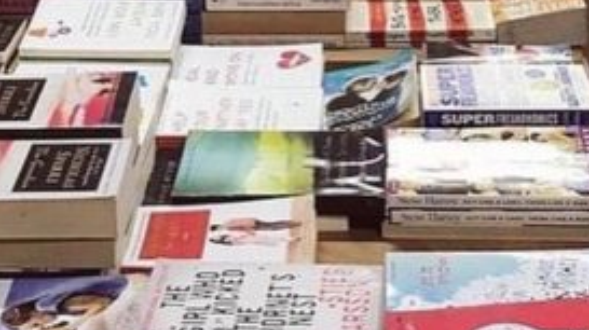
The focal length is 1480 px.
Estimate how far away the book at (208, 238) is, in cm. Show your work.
Edge pixels: (129, 238), (317, 230)
True span ≈ 22.1 cm
Span in pixels = √((317 - 129)² + (238 - 230)²) = 188 px
Depth = focal length × true span / span in pixels = 1480 × 22.1 / 188 = 174.0 cm
